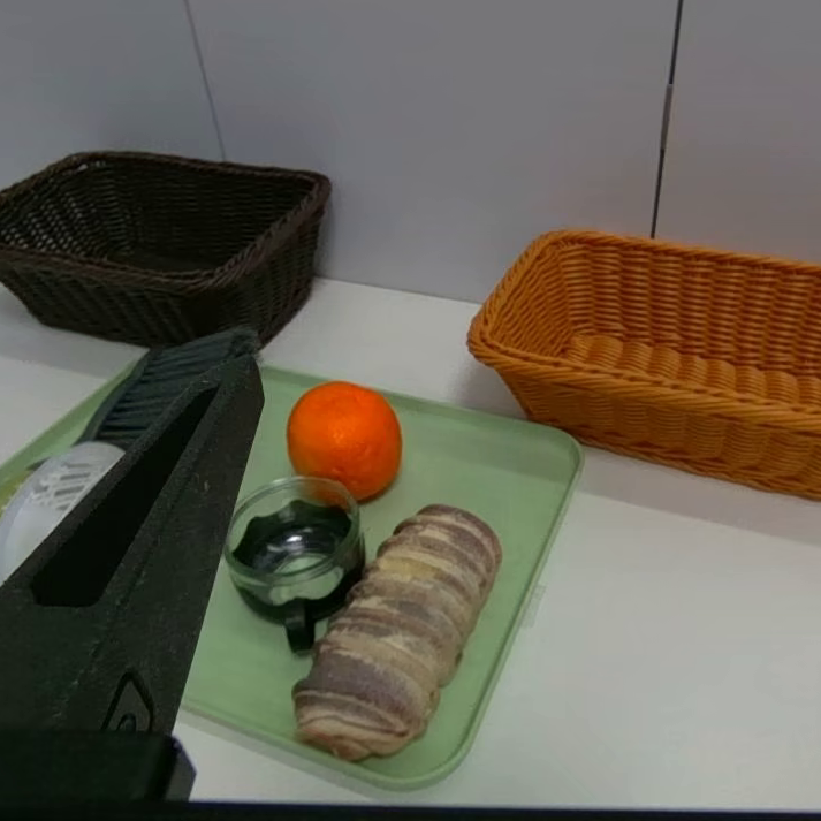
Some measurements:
Q1. Grasp planning: width of the orange at [344, 439]?
A1. ~7.3 centimetres

Q2. Work out which of the dark basket at [150, 249] and the orange at [344, 439] is closer to the camera.
A2. The orange

Q3. What is the Euclidean distance between the dark basket at [150, 249] and the orange at [344, 439]?
A3. ~43.9 centimetres

